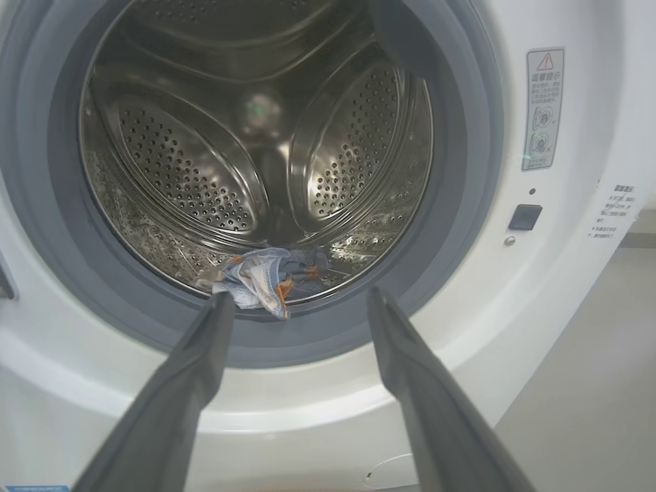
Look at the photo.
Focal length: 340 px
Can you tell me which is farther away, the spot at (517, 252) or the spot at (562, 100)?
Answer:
The spot at (517, 252)
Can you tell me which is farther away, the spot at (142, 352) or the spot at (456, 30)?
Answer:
The spot at (142, 352)
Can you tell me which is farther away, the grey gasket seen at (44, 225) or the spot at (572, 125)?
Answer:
The spot at (572, 125)
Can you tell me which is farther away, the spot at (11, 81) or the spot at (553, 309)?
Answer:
The spot at (553, 309)
